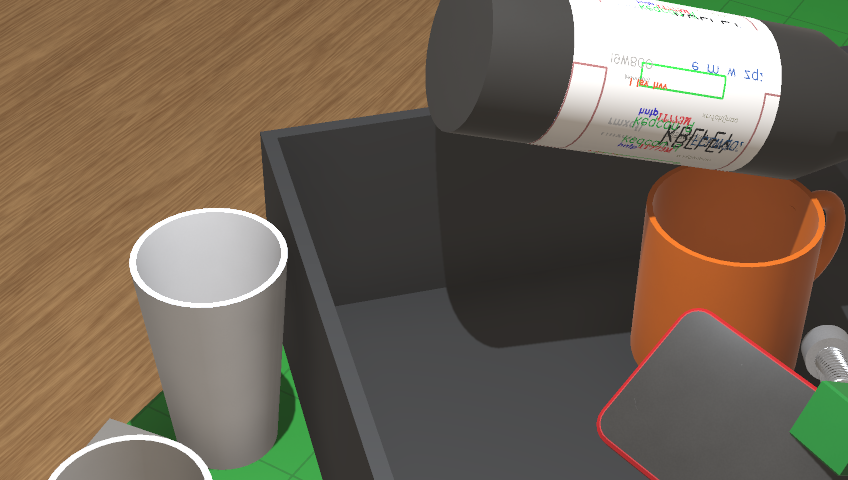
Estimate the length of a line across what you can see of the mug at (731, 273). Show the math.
True span ≈ 8.5 cm
Edge pixels: (639, 262), (812, 283)
Apparent span = √((812 - 639)² + (283 - 262)²) = 174 px
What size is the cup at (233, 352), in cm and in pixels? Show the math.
True span ≈ 12.7 cm
Edge pixels: (195, 210), (262, 456)
Apparent span = √((262 - 195)² + (456 - 210)²) = 255 px
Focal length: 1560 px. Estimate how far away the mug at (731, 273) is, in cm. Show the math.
Distance = focal length × true span / apparent span = 1560 × 8.5 / 174 = 76.2 cm
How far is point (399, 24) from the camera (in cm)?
283.3
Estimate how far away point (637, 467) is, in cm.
65.5
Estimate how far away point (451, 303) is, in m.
0.855
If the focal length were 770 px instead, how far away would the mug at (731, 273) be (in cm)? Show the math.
Distance = focal length × true span / apparent span = 770 × 8.5 / 174 = 37.6 cm
